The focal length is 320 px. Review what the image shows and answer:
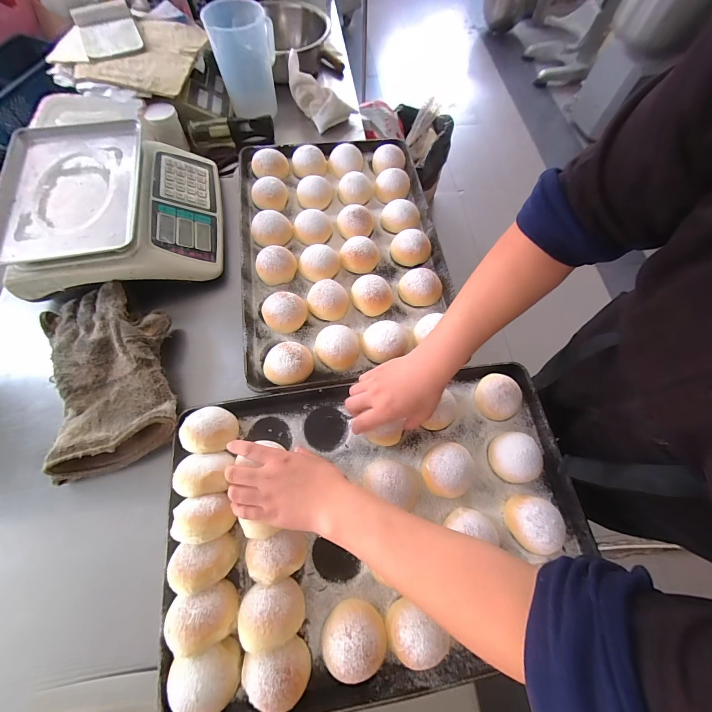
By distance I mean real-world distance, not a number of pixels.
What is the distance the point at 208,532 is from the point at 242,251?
49.2 cm

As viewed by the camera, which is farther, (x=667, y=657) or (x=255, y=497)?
(x=255, y=497)

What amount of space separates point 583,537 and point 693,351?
1.237ft

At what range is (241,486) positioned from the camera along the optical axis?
0.408 meters

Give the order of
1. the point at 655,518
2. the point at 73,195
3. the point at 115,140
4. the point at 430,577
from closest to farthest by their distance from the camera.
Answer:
the point at 430,577 < the point at 655,518 < the point at 73,195 < the point at 115,140

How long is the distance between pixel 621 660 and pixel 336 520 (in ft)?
0.813

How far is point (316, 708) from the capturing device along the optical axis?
1.278 feet

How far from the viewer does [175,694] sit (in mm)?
379

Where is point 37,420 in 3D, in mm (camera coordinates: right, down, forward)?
(-538, 109, 544)

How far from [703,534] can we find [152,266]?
937mm

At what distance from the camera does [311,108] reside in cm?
85.7

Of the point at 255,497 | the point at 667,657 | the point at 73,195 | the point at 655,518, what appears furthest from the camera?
the point at 73,195

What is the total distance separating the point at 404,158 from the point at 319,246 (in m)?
0.356

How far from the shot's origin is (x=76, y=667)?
0.421 m

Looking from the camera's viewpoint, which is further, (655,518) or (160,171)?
(160,171)

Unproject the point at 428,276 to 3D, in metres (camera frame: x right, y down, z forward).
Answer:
(0.139, -0.153, 0.622)

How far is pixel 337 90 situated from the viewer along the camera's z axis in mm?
1045

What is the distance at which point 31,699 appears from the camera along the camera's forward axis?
0.408m

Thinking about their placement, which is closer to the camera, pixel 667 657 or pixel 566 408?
pixel 667 657

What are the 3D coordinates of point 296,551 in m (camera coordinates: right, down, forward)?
(-0.079, 0.260, 0.429)

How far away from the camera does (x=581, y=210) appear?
12.54 inches

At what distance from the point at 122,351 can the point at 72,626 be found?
1.293ft

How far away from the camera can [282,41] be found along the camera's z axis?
39.57 inches
